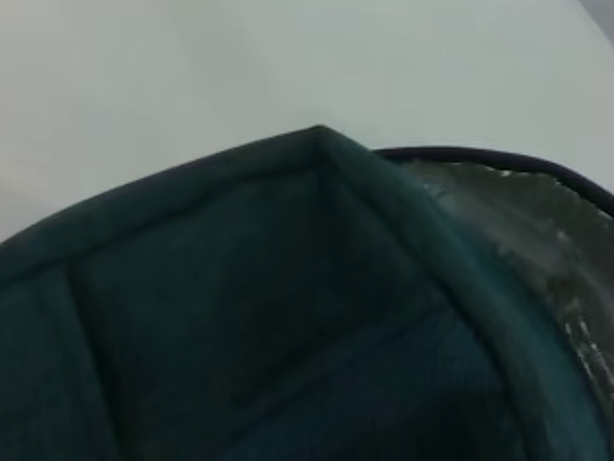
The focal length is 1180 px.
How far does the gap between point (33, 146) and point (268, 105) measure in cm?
15.1

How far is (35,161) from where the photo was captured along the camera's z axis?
474mm

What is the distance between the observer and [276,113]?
59.6cm

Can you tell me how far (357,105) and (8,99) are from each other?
0.221 metres

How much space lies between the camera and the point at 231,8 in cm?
62.7

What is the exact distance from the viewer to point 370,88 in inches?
26.21

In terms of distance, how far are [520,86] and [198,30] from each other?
0.270 meters

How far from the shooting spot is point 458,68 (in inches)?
29.26

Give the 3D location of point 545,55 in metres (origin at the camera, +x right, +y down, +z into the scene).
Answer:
(0.168, -0.124, 0.834)

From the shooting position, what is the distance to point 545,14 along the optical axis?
875 mm

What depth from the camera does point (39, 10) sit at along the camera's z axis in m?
0.530

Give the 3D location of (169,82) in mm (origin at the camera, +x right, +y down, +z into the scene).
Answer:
(-65, -71, 558)

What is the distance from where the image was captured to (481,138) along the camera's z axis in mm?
709

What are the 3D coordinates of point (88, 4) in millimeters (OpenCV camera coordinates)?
(-104, -107, 555)

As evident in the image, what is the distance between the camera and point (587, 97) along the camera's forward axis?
0.834 metres
